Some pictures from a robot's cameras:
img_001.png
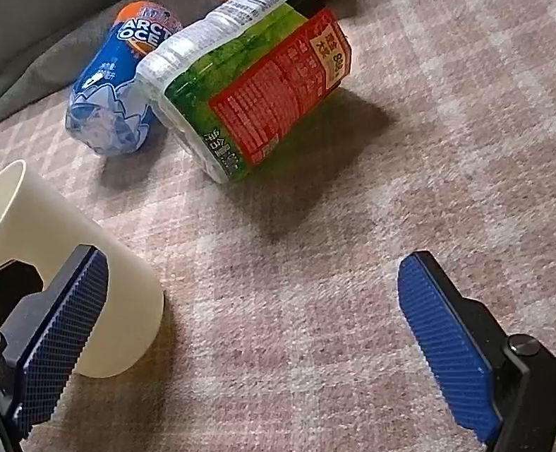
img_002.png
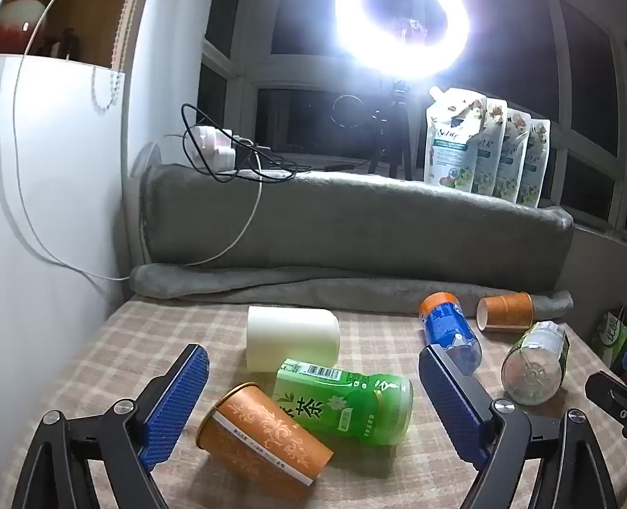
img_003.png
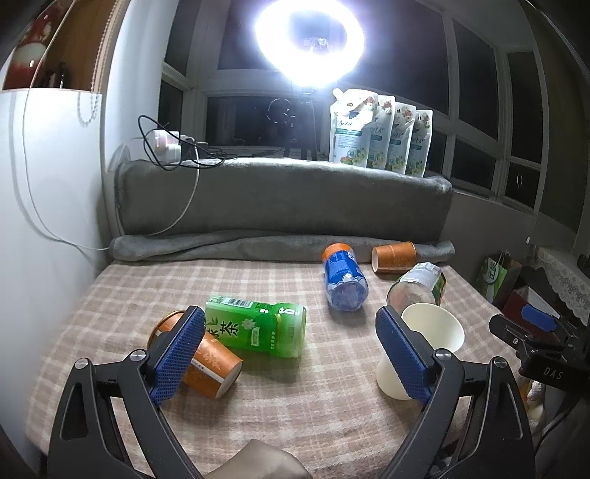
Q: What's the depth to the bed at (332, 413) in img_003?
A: 18.6 cm
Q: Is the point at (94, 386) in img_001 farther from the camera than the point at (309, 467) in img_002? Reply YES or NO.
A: YES
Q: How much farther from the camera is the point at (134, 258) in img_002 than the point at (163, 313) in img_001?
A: 25.7 cm
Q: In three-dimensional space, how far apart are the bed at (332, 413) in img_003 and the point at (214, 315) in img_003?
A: 17.1 cm
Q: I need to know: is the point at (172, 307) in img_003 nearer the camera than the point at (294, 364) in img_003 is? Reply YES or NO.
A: NO
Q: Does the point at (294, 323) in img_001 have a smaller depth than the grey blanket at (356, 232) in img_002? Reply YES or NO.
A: YES
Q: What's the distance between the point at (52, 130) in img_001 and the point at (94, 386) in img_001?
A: 29.9 cm
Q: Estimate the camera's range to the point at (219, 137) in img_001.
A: 19.9 cm
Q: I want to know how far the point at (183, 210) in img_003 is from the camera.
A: 44.4 cm
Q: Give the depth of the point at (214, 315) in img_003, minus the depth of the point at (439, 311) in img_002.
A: -10.5 cm
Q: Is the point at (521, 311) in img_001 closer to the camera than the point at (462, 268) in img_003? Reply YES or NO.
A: YES
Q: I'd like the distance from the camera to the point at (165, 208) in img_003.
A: 43.5 cm
